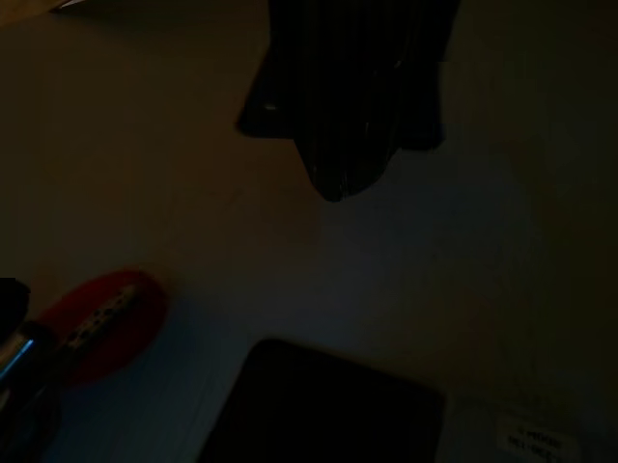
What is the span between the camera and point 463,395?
10.9cm

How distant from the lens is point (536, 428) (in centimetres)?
10.1

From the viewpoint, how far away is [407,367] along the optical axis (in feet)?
0.384

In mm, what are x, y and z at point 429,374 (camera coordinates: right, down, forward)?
(36, 41, 115)

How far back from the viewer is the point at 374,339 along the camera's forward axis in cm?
12.5

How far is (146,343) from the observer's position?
133 millimetres

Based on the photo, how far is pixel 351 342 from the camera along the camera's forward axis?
125mm

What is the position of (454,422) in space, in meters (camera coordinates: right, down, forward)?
(0.040, 0.051, 0.105)

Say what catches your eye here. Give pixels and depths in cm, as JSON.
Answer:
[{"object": "red fob", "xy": [101, 323], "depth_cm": 12.3}]

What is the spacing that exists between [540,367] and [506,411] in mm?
18

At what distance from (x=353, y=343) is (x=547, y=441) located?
57mm

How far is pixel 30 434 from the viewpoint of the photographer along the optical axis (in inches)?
4.20

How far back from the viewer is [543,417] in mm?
103
